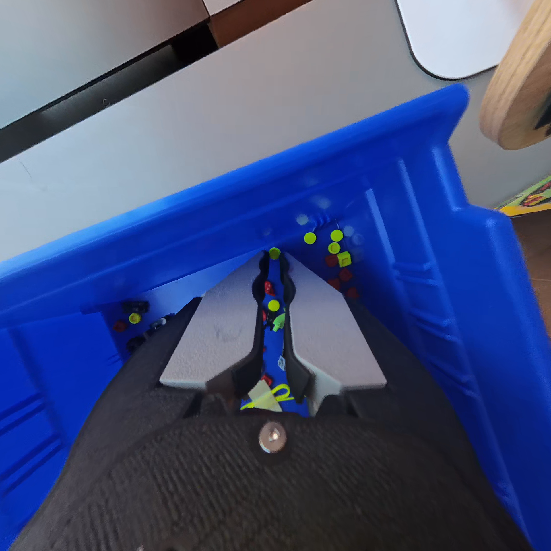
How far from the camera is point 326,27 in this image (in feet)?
0.50

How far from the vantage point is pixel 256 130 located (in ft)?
0.52

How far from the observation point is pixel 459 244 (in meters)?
0.07

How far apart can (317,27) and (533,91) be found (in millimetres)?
142

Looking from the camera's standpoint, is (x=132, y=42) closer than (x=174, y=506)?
No

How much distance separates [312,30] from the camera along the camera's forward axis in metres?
0.15

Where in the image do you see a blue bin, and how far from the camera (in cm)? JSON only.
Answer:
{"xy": [328, 184], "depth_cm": 8.4}

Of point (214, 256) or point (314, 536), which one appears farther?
point (214, 256)

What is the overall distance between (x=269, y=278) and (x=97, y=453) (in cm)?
12.4

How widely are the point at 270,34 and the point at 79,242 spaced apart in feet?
0.59

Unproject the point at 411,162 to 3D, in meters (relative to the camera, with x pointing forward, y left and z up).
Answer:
(0.079, -0.047, 0.039)

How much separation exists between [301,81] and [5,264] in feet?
0.59

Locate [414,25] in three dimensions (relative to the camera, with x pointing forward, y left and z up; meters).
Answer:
(0.147, -0.088, 0.159)

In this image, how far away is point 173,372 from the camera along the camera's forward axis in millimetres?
67

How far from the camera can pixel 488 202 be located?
6.17 inches

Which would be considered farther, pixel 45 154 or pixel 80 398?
pixel 45 154

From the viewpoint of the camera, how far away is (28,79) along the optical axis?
6.31 inches

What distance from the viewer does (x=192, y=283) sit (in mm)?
166
